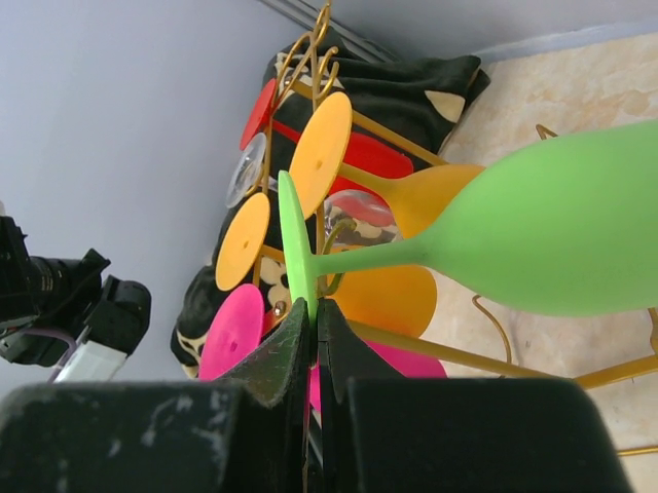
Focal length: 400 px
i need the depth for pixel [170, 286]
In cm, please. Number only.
82.4
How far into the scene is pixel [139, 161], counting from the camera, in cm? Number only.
73.8
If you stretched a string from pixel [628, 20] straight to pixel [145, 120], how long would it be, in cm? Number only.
72.2
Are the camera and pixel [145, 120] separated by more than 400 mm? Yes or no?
Yes
